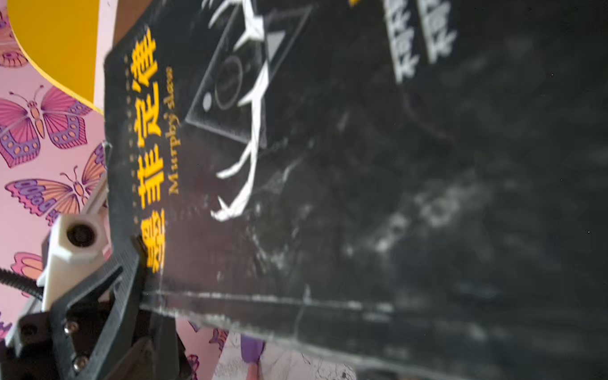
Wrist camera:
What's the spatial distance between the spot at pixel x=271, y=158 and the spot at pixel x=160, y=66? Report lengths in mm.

~92 millimetres

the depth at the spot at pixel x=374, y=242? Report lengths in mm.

~62 millimetres

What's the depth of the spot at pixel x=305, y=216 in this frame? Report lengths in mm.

~75 millimetres

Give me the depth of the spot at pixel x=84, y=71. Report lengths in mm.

~296 millimetres

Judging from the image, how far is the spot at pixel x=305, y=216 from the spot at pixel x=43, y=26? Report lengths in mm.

~387 millimetres

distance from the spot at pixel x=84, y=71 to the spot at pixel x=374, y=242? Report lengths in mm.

~371 millimetres

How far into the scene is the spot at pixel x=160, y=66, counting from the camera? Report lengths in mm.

~136 millimetres

